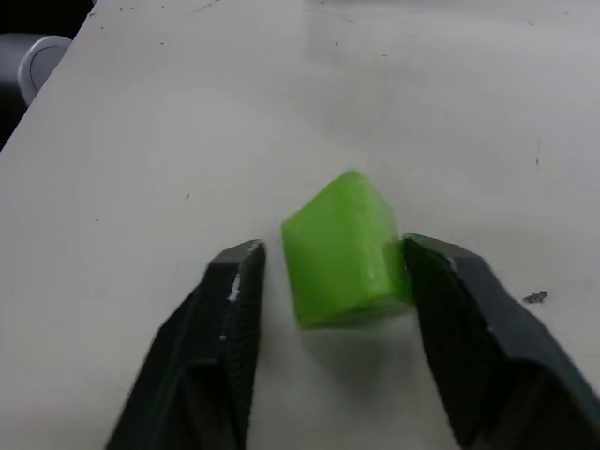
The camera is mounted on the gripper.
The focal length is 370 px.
- How far is the lime green block at 345,248 from where the picture was taken?
- 8.0 centimetres
- Depth to pixel 398,286, please.
- 7.9 centimetres
- Estimate the true distance between the lime green block at 345,248 and pixel 398,286.
- 1.4 centimetres
- In three-dimensional space, how far apart are pixel 307,434 and pixel 303,126?
- 8.4 centimetres
- What's the distance between pixel 315,422 and pixel 258,431?
- 1.2 centimetres
- Does the camera see pixel 303,126 from a shorter distance than pixel 247,382?
- Nope
- How far off is pixel 315,422 from whoever took this picture?
- 7.9 centimetres
